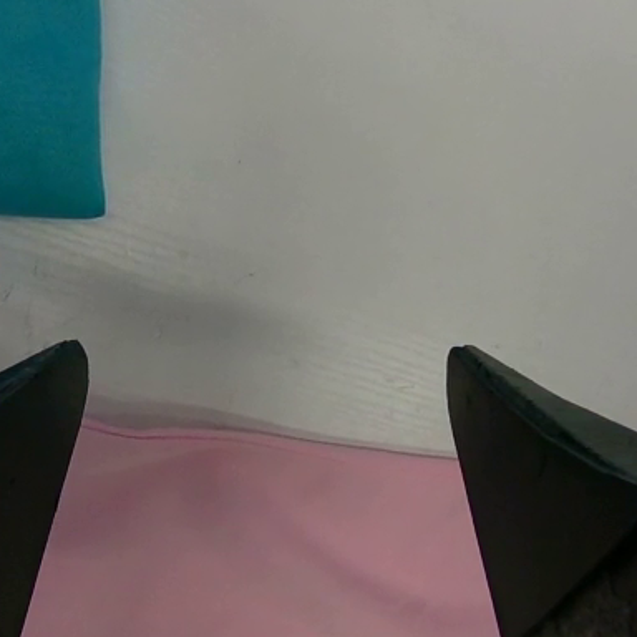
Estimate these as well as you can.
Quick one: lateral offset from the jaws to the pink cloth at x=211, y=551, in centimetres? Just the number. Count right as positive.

-2.4

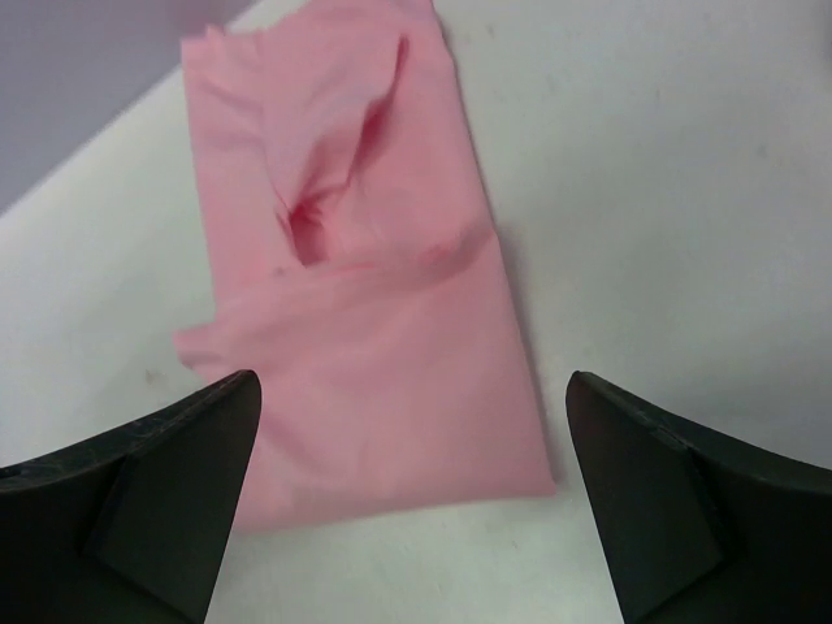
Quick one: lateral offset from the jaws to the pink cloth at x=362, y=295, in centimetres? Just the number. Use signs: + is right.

-2.9

